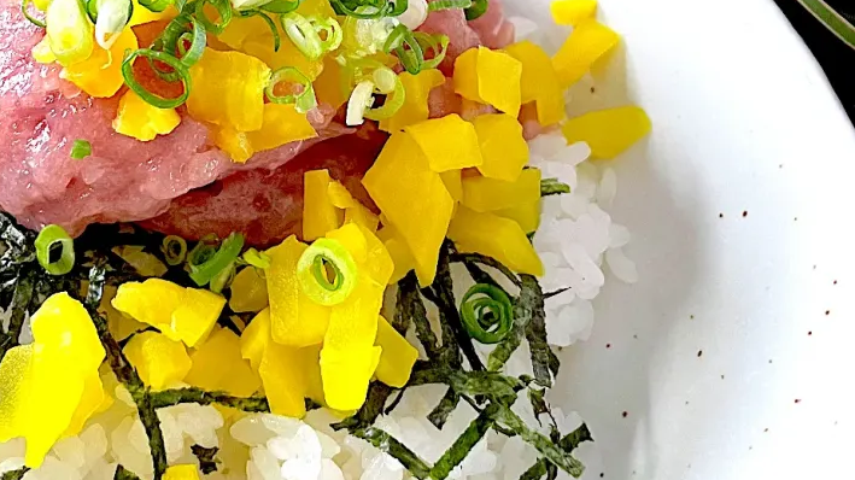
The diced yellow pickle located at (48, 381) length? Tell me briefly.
The actual length of the diced yellow pickle located at (48, 381) is close to 1.7 centimetres.
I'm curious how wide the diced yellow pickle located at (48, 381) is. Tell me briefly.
Measured across, the diced yellow pickle located at (48, 381) comes to 1.2 centimetres.
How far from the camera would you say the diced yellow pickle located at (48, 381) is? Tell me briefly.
Along the camera's viewing axis, the diced yellow pickle located at (48, 381) is 18.3 centimetres out.
